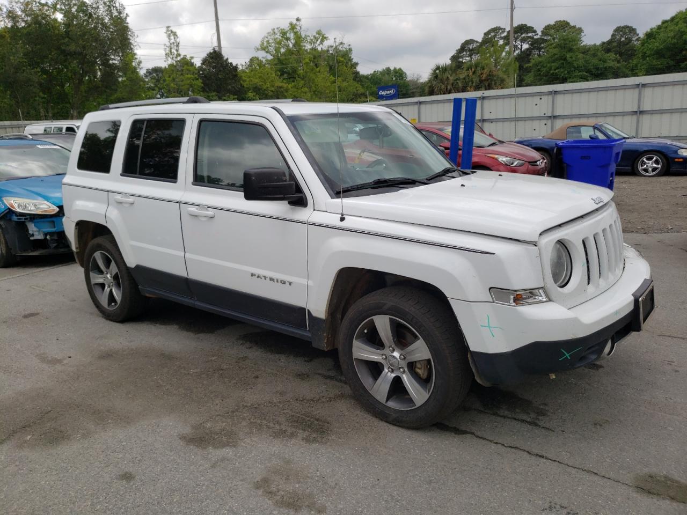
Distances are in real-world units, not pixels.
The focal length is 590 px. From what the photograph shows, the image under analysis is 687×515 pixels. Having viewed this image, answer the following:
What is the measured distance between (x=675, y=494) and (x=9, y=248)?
796 cm

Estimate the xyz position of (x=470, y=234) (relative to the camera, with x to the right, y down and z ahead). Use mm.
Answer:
(663, -119, 3105)

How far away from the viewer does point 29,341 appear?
5.20 metres

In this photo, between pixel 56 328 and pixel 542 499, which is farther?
pixel 56 328

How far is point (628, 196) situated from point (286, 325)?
10.3m

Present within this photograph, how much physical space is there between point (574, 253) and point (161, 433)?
8.51 feet

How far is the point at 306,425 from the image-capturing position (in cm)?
362

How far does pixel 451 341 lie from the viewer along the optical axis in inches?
127

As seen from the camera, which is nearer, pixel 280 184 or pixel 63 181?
pixel 280 184

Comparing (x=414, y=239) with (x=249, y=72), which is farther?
(x=249, y=72)

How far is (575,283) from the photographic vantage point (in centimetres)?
316

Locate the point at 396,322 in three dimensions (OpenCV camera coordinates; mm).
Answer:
(306, 375, 3445)

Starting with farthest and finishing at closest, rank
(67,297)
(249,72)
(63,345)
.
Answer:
(249,72)
(67,297)
(63,345)

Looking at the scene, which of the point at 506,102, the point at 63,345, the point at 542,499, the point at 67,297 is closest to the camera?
the point at 542,499

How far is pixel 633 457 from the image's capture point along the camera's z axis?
10.3ft

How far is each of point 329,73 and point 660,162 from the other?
2548 cm

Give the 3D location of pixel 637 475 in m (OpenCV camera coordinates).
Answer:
(1.48, 1.09, 2.99)

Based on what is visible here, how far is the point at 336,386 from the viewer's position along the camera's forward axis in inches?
163

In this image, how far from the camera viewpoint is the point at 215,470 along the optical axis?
10.4ft

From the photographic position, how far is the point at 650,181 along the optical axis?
46.4 ft

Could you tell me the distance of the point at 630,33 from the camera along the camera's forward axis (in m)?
76.2

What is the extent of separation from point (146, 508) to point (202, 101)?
3159mm

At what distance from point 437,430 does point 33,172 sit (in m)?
7.80
